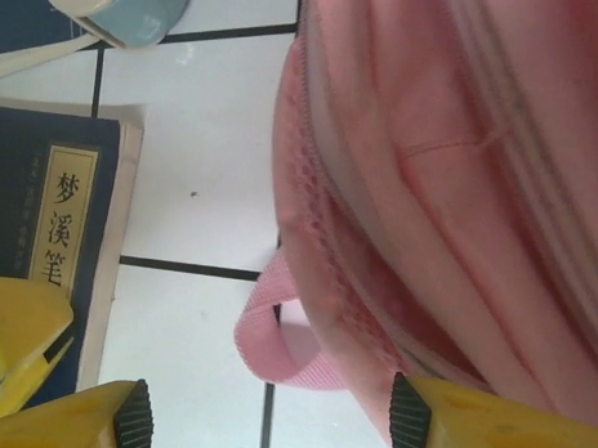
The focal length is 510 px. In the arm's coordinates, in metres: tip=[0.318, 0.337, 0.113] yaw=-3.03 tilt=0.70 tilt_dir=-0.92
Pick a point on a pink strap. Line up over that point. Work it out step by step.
Pink strap: at (260, 341)
Going straight down, the gripper lands at: (331, 370)
Error right in the image ≈ -0.040 m
Error up in the image ≈ 0.000 m
Image right, in the arm's axes = (cos(yaw), sin(yaw)) = (cos(-3.03), sin(-3.03)) = (-0.994, -0.111)
Image up, in the arm's axes = (-sin(yaw), cos(yaw)) = (0.111, -0.994)
Move = error right × image right + error up × image up = -0.040 × (-0.994, -0.111) + 0.000 × (0.111, -0.994) = (0.040, 0.004) m
New position = tip + move = (0.318, 0.337) + (0.040, 0.004) = (0.358, 0.341) m
Length of the move = √(0.040² + 0.004²) = 0.040 m
Lined up before moving (within 0.02 m)? 0.040 ≥ 0.02, so no
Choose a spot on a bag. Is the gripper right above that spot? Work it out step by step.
Bag: at (472, 131)
Going straight down, the gripper lands at: (331, 370)
Error right in the image ≈ 0.036 m
Error up in the image ≈ 0.056 m
Image right, in the arm's axes = (cos(yaw), sin(yaw)) = (cos(-3.03), sin(-3.03)) = (-0.994, -0.111)
Image up, in the arm's axes = (-sin(yaw), cos(yaw)) = (0.111, -0.994)
Move = error right × image right + error up × image up = 0.036 × (-0.994, -0.111) + 0.056 × (0.111, -0.994) = (-0.030, -0.060) m
New position = tip + move = (0.318, 0.337) + (-0.030, -0.060) = (0.288, 0.277) m
Length of the move = √((-0.030)² + (-0.060)²) = 0.067 m
Lined up (within 0.02 m)? 0.067 ≥ 0.02, so no
